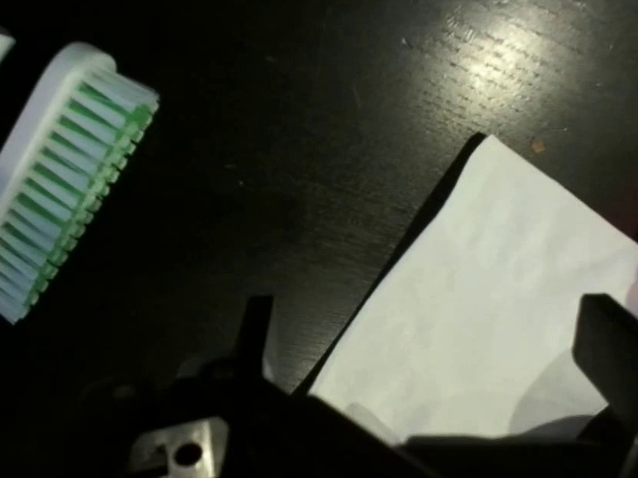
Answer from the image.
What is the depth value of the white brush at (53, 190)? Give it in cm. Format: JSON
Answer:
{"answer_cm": 19.0}
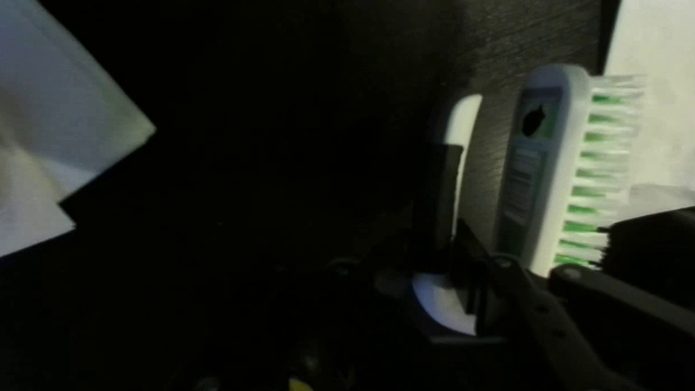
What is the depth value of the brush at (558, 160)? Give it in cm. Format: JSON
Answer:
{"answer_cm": 13.9}
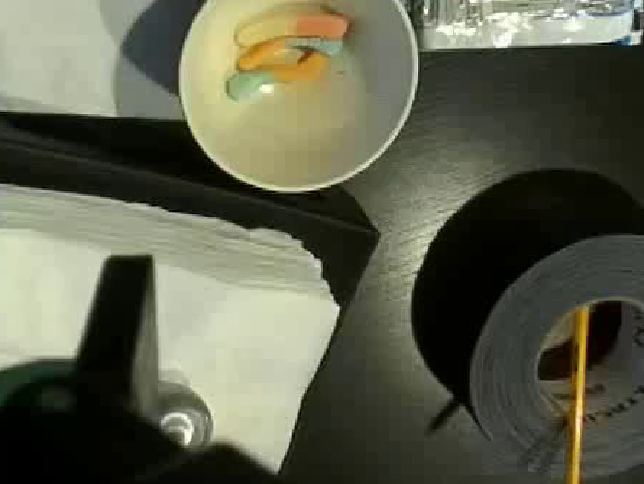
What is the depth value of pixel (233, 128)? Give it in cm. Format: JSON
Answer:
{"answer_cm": 52.3}
